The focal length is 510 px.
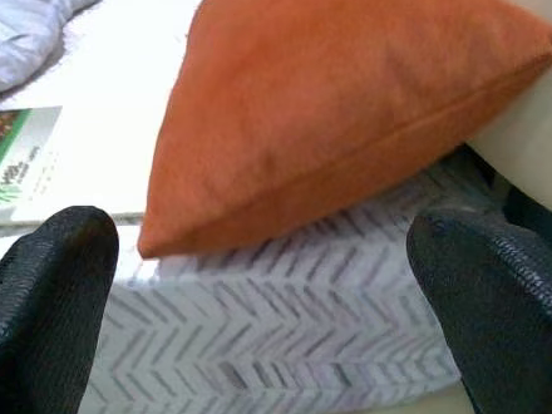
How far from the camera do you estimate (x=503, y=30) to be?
0.272 m

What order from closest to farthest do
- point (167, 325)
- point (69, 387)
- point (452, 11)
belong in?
point (69, 387), point (452, 11), point (167, 325)

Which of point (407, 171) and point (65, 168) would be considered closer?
point (407, 171)

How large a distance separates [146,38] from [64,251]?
2.435ft

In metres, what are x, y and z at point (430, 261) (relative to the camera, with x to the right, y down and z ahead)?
(0.029, 0.010, 0.100)

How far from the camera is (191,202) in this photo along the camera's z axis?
0.304 m

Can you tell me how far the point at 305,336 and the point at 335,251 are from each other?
0.245 ft

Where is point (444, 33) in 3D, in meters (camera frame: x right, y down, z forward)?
(0.089, -0.092, 0.275)

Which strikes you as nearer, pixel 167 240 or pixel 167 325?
pixel 167 240

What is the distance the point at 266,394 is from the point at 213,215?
0.603ft

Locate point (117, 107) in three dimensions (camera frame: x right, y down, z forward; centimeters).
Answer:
(-17.0, -10.6, 52.6)

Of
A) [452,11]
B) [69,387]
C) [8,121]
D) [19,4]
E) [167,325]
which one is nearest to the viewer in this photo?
[69,387]

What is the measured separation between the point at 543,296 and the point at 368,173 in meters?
0.233

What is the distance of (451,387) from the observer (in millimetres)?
455

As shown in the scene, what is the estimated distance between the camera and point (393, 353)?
1.350 feet

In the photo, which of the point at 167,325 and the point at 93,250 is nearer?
the point at 93,250

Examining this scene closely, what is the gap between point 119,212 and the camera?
370 mm

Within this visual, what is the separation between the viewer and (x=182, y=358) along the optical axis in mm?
381

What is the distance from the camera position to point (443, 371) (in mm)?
440

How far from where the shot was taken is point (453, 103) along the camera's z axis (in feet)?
0.912

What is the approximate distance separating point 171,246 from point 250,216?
2.08 inches

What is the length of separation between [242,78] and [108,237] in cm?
23.7

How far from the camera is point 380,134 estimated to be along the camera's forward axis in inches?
11.28
